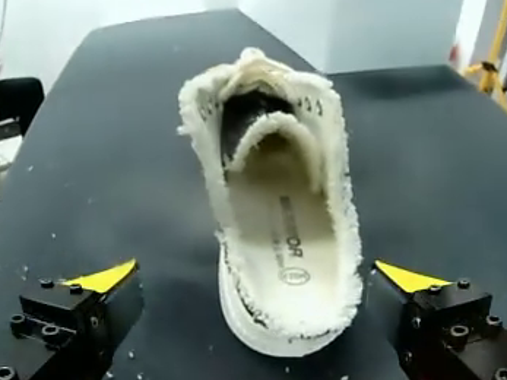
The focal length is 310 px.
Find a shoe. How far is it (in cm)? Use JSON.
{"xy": [281, 192], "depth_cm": 19.8}
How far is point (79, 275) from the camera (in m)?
0.176
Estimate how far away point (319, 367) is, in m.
0.140
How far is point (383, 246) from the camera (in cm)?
20.4
